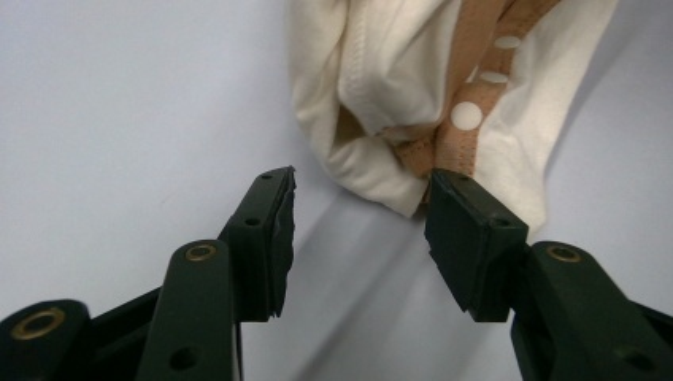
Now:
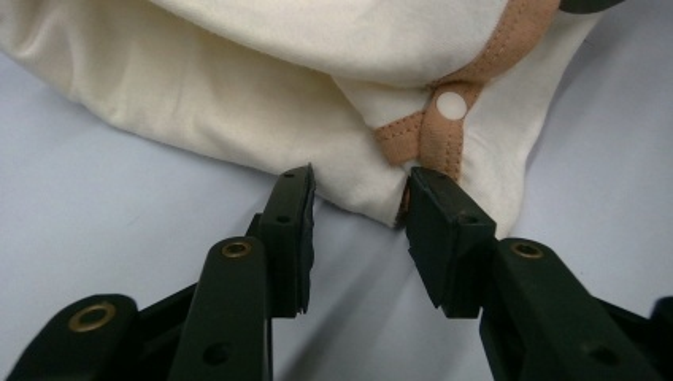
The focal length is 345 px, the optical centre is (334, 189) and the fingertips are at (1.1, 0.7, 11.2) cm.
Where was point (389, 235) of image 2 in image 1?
[408, 227]
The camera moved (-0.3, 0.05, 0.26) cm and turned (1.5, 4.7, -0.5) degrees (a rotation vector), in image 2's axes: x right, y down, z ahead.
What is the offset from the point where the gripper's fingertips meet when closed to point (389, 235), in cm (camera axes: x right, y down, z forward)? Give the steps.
Same point in image 1: (408, 227)
Lens distortion: small
With the camera's turn undone = (408, 227) rotated by (-1.5, -4.7, 0.5) degrees = (379, 236)
Shift in x = 379 - 389 = -10 px
Pixels from centre = 379 - 334 = 45 px
Depth = (focal length × move right - pixels from centre × move ahead) / shift = (345 × (-0.3) - 45 × 0.26) / (-10) = (-103.5 - 11.7) / (-10) = -115.2 / (-10) = 11.5 cm
Right of the camera = (x - centre x) × depth / focal length = (389 - 334) × 11.5 / 345 = 1.8 cm
Down from the camera = (y - centre y) × depth / focal length = (235 - 189) × 11.5 / 345 = 1.5 cm
Offset = (right, down, depth) - fingertips = (1.8, 1.5, 11.5) - (1.1, 0.7, 11.2) = (0.7, 0.8, 0.3) cm
Between the fingers? yes
